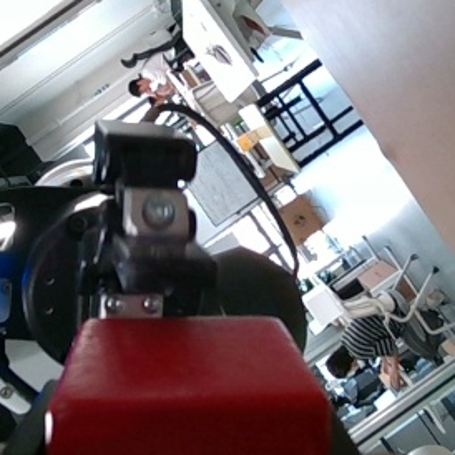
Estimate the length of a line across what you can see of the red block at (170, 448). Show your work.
Actual size ≈ 5.0 cm
Endpoints: (48, 448), (327, 448)
Size in pixels = 327 - 48 = 279 px
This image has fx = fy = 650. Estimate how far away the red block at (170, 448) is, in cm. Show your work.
Distance = focal length · actual size / size in pixels = 650 · 5.0 / 279 = 11.6 cm
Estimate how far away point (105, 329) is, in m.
0.145
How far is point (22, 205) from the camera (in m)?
0.264
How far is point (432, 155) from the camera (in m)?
1.195
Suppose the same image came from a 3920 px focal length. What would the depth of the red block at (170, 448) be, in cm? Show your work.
Distance = focal length · actual size / size in pixels = 3920 · 5.0 / 279 = 70.3 cm
